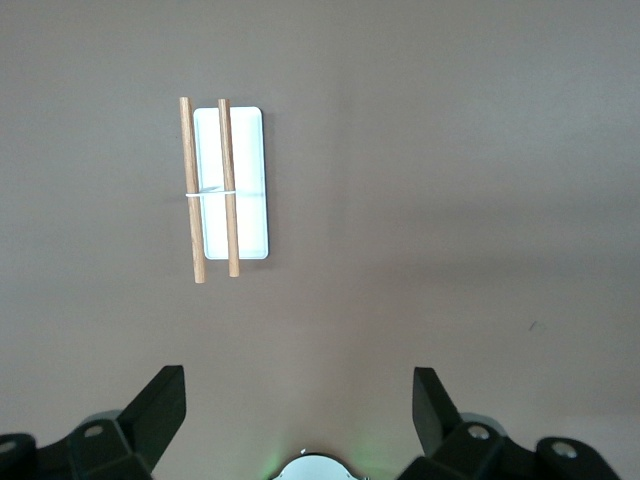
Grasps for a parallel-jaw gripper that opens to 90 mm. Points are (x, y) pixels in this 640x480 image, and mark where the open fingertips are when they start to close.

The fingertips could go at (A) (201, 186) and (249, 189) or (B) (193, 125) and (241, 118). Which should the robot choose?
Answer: A

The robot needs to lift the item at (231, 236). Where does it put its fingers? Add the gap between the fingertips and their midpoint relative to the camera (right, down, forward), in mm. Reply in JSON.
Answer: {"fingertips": [[198, 191], [251, 191]], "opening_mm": 75, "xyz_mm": [-138, -74, 544]}

